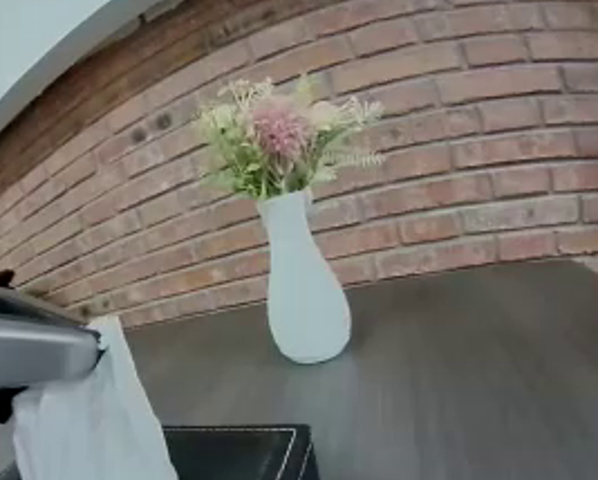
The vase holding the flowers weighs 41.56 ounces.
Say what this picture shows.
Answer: A white vase of pink, cream and green flowers stands on a dark surface in front of a brick wall, while a gripper at the left holds something thin and white.
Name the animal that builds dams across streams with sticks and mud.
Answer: The beaver
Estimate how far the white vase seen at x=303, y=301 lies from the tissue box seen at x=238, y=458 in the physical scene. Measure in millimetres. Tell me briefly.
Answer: Around 277 mm.
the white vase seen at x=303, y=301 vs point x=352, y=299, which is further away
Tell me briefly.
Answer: point x=352, y=299
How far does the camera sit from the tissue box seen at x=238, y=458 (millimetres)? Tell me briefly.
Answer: Estimated at 131 mm.
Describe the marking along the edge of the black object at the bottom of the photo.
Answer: A line of pale stitching
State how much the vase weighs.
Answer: The vase weighs 41.56 ounces.
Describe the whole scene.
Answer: A white vase with a bunch of flowers and greenery stands on a dark grey-brown surface against a reddish brick wall. At the lower left, a gripper holds a thin white sheet next to a black object with a stitched edge. The wall looks curved, as if seen through a wide-angle lens.
